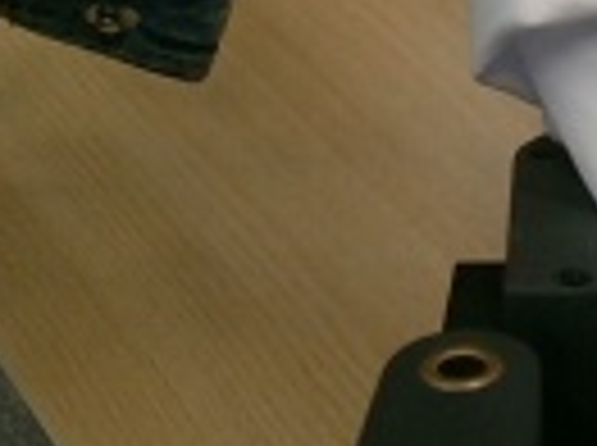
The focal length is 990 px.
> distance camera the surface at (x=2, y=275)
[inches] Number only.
9.3
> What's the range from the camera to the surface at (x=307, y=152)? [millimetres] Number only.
242
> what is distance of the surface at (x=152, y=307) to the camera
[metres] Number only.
0.225
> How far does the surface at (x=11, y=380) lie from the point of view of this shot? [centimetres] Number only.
22.2
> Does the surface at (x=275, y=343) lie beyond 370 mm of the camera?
No.
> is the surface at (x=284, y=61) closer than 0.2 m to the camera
No.
